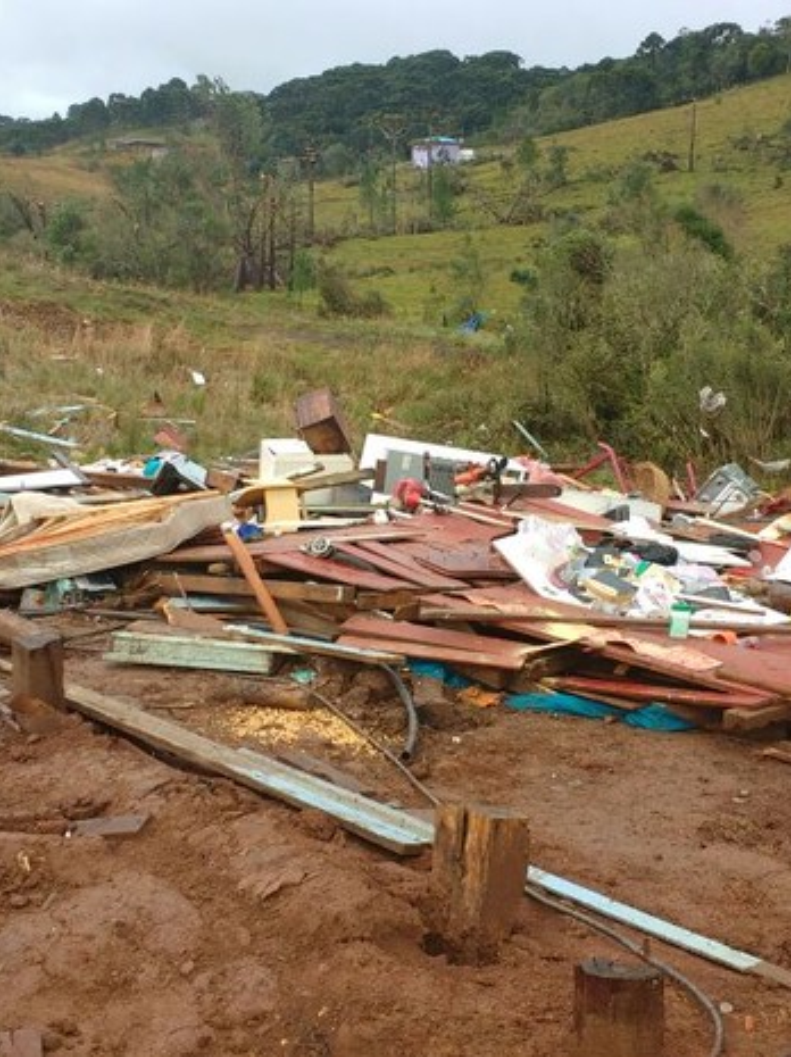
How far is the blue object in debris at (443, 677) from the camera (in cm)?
651.2
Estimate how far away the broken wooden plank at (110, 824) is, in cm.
431.1
